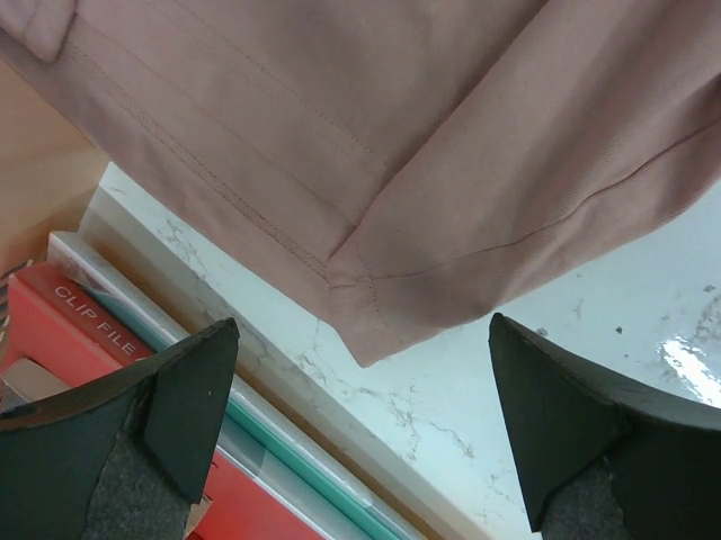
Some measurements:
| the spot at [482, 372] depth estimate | 0.190 metres |
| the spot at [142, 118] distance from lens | 0.171 metres |
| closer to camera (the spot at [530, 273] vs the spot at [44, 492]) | The spot at [44, 492] |
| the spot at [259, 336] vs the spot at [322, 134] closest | The spot at [322, 134] |
